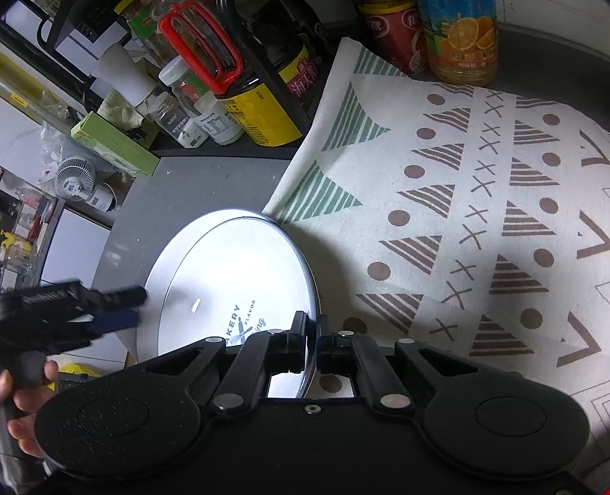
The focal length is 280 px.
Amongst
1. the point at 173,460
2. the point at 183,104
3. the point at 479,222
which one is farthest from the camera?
the point at 183,104

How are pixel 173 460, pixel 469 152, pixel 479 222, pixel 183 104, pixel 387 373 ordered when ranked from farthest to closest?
1. pixel 183 104
2. pixel 469 152
3. pixel 479 222
4. pixel 387 373
5. pixel 173 460

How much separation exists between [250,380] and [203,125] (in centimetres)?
32.7

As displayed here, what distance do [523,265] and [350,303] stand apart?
0.440 feet

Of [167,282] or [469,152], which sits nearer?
[469,152]

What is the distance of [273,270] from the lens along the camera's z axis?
19.1 centimetres

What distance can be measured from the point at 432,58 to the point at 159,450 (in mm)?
341

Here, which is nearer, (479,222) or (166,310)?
(479,222)

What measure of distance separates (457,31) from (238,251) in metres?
0.273

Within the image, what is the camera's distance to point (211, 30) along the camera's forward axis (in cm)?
16.6

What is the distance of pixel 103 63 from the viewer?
0.769 feet

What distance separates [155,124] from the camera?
436 mm

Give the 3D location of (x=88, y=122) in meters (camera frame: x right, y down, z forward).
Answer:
(-0.343, -0.193, 0.300)

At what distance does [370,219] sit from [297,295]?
0.095m

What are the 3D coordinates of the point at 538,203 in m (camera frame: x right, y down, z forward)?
(0.179, -0.036, 0.169)

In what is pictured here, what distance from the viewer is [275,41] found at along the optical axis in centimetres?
18.6

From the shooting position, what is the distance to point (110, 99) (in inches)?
14.35

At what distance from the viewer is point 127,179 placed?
1092 millimetres

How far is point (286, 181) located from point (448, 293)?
0.533 ft

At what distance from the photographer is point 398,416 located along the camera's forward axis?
0.051 meters

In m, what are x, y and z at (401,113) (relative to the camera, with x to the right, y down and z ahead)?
(0.089, -0.135, 0.250)

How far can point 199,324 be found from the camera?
219 millimetres

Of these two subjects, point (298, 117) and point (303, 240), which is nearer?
point (298, 117)
